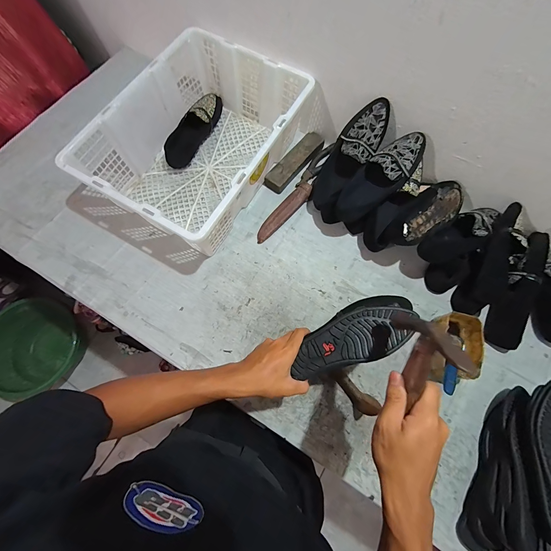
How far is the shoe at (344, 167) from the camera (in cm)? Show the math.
Edge pixels: (385, 98), (321, 218)
Physical size parallel to the image plane ≈ 30.9 cm
Apparent size = √((385 - 321)² + (218 - 98)²) = 136 px
Focal length ≈ 280 px
Distance from the camera = focal length · physical size / apparent size = 280 · 30.9 / 136 = 63.6 cm
